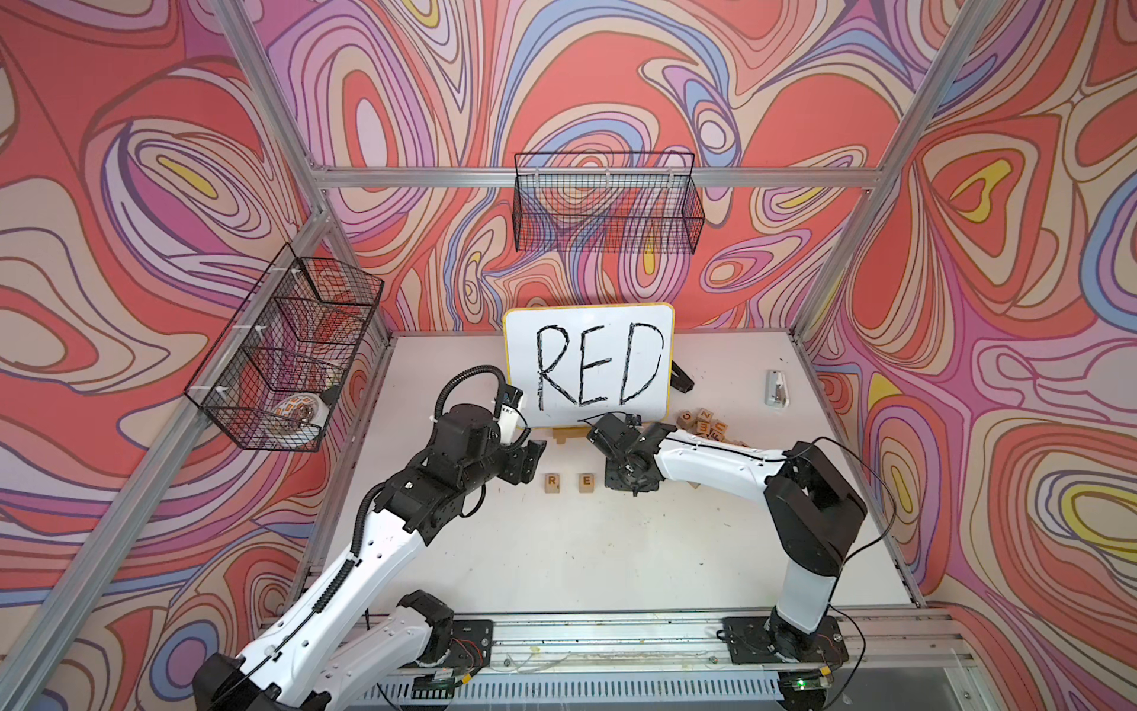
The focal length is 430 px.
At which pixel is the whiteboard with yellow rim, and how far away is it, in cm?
(568, 365), 91.2 cm
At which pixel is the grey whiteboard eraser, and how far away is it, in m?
(777, 384), 1.086 m
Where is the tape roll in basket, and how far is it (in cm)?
(298, 406), 74.3 cm
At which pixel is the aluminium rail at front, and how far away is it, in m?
(861, 646), 0.672 m
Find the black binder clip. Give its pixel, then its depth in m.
(681, 380), 1.096 m
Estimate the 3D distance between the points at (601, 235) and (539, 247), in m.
0.156
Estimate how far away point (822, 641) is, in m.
0.741
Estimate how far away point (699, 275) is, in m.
1.134
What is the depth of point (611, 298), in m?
1.187
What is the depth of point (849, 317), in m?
1.045
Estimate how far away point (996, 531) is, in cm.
68.1
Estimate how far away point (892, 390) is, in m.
0.893
